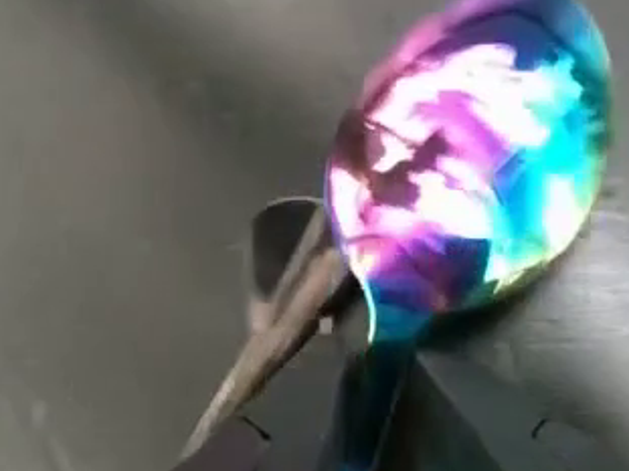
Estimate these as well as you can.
Question: depth check: the rainbow bowl near (474, 146) beyond the spot at (132, 455)?
Answer: no

Question: depth check: the spot at (154, 279) beyond the spot at (403, 340)?
Answer: yes

Question: depth check: the spot at (553, 336) beyond the spot at (272, 399)?
Answer: yes

Question: depth check: the spot at (611, 447) beyond the spot at (615, 469)?
Answer: yes

Question: How distant is the spot at (272, 399) from the spot at (132, 455), in centimeters?
Answer: Best guess: 6.0 cm.

Question: How distant is the rainbow bowl near (474, 146) from the spot at (553, 336), in centimeters?
Answer: approx 3.6 cm

